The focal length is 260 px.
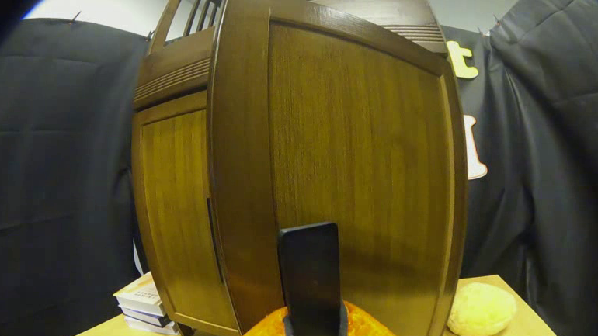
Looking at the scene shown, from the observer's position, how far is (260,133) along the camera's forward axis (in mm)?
155

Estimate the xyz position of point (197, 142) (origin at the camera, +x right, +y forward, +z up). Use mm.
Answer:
(-159, 370, 49)

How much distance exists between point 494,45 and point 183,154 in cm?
146.9

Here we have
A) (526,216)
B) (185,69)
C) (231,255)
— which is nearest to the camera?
(231,255)

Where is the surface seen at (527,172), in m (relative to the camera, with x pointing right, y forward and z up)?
(0.899, 0.687, 0.018)

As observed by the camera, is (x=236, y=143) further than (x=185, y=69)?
No

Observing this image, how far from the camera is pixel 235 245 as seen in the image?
141 millimetres

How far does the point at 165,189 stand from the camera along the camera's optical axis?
39.2 centimetres

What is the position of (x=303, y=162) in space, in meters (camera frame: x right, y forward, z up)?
(0.003, 0.171, 0.004)

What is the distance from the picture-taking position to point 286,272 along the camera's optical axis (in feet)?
0.374

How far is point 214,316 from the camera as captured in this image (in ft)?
1.288

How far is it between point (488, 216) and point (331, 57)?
1.123 meters

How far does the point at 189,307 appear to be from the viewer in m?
0.413

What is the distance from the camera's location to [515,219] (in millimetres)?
738

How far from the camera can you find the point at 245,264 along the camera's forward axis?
14.2 centimetres

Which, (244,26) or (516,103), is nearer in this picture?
(244,26)

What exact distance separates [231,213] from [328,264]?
65 mm

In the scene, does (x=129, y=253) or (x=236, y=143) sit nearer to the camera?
(x=236, y=143)

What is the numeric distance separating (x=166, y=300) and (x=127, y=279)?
2.486ft

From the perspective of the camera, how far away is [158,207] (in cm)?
39.9

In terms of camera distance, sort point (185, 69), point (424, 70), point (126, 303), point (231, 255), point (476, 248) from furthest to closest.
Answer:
point (476, 248), point (126, 303), point (185, 69), point (424, 70), point (231, 255)

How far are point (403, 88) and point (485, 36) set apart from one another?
4.571 ft

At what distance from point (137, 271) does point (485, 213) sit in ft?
5.508
